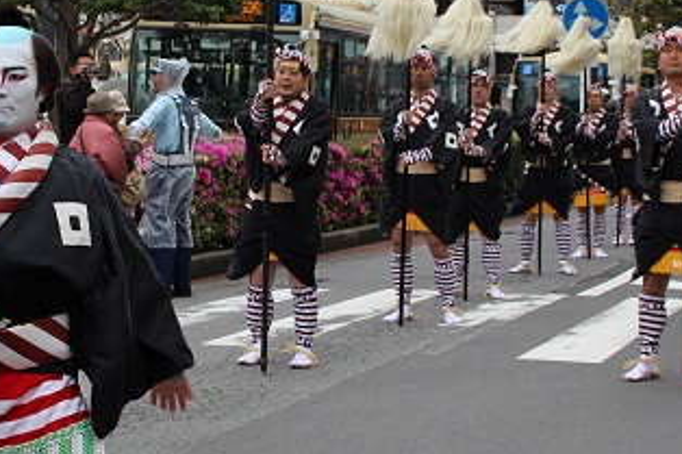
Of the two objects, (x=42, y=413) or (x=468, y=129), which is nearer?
(x=42, y=413)

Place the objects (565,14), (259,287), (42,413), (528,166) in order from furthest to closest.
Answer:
1. (565,14)
2. (528,166)
3. (259,287)
4. (42,413)

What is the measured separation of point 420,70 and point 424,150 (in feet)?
2.15

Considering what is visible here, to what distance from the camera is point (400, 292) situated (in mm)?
11389

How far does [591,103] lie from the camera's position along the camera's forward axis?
1771 cm

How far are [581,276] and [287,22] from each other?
7.56m

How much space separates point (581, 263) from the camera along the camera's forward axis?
54.9 ft

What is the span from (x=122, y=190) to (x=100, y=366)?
7457mm

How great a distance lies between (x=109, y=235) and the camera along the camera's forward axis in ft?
13.1

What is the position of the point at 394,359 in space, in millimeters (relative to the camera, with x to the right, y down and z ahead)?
(343, 854, 9779)

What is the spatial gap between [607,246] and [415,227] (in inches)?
318

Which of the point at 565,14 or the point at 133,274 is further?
the point at 565,14

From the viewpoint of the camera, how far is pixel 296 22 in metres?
21.3

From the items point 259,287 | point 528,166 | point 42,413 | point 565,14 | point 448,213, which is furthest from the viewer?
point 565,14

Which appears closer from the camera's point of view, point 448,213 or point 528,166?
point 448,213

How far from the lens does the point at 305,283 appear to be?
9442 millimetres

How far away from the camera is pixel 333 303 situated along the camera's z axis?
12832 mm

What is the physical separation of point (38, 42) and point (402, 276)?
7330 mm

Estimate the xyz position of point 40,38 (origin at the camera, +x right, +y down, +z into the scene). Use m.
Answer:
(-0.82, -0.52, 4.06)

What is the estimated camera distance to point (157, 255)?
12574mm

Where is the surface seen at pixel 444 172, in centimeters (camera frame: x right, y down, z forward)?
(79, -42, 1157)

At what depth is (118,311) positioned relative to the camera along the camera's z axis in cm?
395

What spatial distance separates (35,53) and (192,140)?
8779 millimetres
